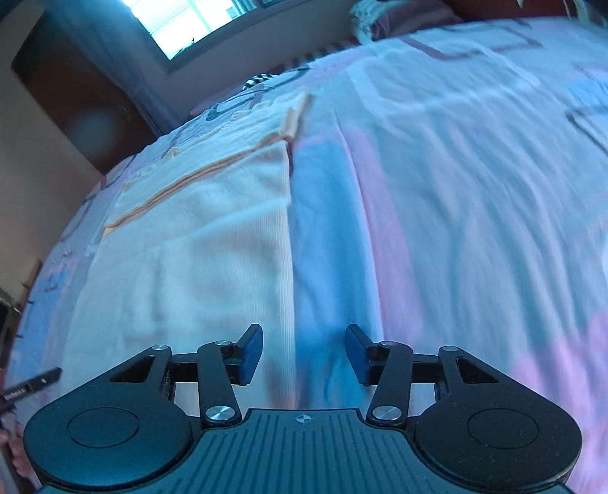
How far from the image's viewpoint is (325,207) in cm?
23.0

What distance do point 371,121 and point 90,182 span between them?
9.744 ft

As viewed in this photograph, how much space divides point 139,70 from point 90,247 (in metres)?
1.987

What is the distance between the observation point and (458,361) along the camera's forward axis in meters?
0.078

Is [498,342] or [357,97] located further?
[357,97]

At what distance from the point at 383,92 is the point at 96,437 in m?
0.397

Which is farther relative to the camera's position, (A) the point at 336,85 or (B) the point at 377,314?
(A) the point at 336,85

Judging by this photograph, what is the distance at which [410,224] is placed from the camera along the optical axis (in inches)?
7.35

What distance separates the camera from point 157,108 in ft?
5.759

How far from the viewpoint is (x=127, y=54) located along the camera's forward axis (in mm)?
1391

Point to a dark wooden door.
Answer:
(76, 99)

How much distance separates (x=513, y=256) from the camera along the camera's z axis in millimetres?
141

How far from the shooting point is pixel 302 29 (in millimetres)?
1491

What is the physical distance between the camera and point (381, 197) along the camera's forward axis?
211 mm

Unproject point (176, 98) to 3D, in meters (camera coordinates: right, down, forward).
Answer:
(-1.007, -1.307, 1.827)

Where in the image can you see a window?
(189, 27)

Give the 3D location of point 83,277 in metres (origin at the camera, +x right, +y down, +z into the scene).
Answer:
(-0.389, 0.027, 0.393)

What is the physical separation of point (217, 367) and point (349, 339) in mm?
70

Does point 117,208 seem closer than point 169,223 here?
No

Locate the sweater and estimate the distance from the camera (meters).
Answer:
(198, 243), 0.271 meters
